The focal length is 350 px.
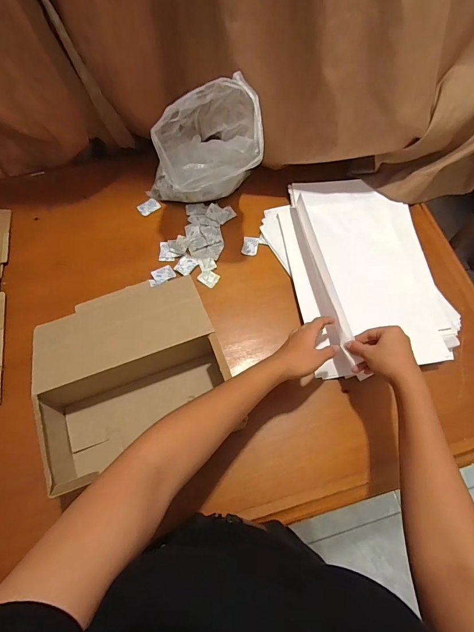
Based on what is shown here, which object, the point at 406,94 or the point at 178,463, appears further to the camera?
the point at 406,94

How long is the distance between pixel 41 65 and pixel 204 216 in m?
0.339

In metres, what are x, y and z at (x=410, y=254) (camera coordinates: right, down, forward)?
(0.327, -0.114, 0.664)

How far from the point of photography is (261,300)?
0.639 m

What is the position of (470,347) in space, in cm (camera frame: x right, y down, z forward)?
(40.5, 5.6, 60.3)

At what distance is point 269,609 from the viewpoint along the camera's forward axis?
14.95 inches

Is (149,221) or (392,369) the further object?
(149,221)

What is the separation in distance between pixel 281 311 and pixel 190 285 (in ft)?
0.559

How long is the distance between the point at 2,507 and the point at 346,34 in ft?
2.798

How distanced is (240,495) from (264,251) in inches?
17.11

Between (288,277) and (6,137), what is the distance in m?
0.640

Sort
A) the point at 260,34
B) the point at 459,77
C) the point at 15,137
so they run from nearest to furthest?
the point at 260,34, the point at 459,77, the point at 15,137

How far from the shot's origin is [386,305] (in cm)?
63.5

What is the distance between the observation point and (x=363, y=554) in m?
1.093

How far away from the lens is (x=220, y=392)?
0.385 m

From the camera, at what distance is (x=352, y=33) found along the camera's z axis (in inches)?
19.77

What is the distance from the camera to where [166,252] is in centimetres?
67.3

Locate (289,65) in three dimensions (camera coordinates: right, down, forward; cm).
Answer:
(7.6, -36.0, 52.2)

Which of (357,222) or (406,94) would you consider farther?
(357,222)

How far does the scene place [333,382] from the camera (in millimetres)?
575

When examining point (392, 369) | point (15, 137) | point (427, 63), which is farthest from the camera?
point (15, 137)

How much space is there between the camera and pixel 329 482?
1.700 feet

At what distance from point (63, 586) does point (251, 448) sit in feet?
1.235
